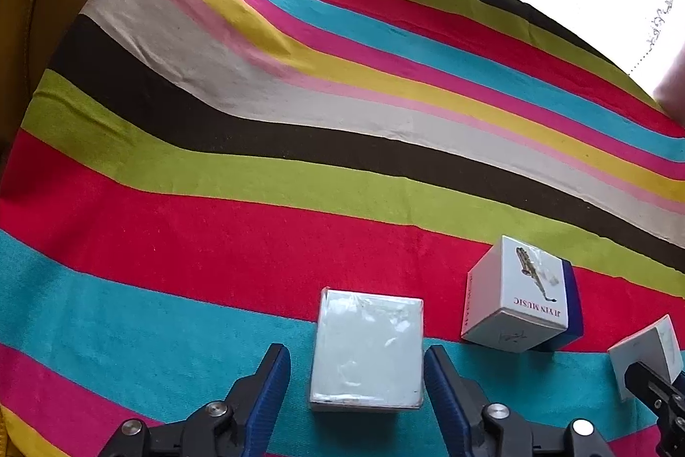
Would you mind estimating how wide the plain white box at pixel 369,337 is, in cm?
3.7

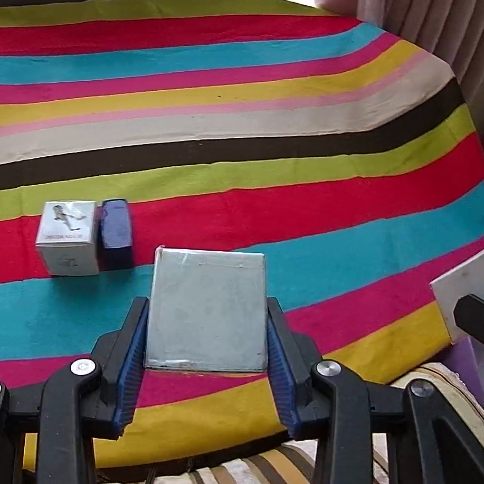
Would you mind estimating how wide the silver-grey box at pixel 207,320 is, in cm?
3.8

